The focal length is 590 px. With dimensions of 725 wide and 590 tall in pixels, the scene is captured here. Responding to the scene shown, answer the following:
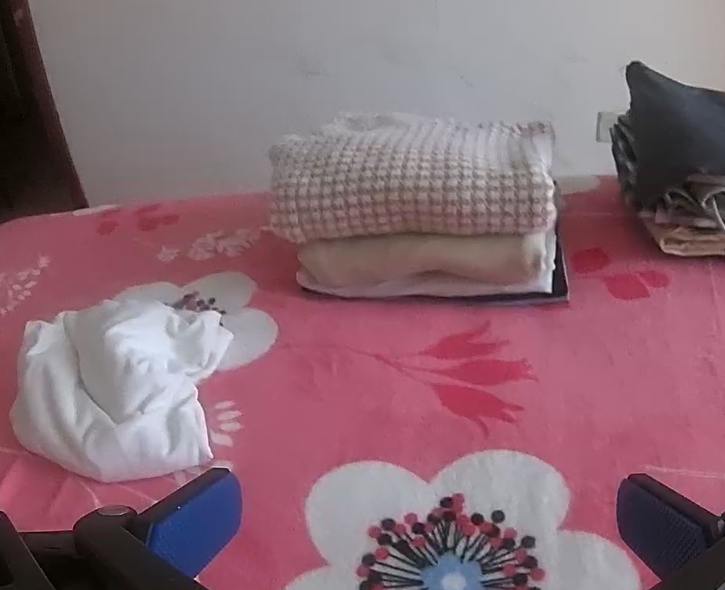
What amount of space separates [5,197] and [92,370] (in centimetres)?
219.7

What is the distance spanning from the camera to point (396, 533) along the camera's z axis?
39.0 centimetres

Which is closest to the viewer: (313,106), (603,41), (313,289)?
(313,289)

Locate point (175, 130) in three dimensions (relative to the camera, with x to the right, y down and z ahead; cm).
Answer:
(-56.1, -48.8, 163.8)

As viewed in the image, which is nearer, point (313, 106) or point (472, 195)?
point (472, 195)

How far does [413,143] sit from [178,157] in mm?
1292

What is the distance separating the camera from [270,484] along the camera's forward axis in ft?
1.44

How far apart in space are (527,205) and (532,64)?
1.00 m

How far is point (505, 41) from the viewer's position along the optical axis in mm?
1325

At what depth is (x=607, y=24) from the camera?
123.6cm

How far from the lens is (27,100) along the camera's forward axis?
172.9cm

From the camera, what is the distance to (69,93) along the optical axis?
1.62 m

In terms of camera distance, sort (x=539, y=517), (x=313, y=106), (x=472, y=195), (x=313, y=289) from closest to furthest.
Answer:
(x=539, y=517)
(x=472, y=195)
(x=313, y=289)
(x=313, y=106)

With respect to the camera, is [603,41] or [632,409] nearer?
[632,409]

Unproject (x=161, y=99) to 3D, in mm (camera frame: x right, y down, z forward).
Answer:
(-594, -573, 1584)

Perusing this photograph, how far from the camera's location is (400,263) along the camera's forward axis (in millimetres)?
591

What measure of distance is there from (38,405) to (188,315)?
0.18 metres

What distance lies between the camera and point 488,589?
34.4cm

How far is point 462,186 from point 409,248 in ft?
0.28

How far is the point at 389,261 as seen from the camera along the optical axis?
0.59m

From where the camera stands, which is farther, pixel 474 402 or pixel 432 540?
pixel 474 402

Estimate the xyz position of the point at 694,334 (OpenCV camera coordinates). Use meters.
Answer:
(0.316, 0.034, 0.497)

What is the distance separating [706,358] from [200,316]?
1.599 ft
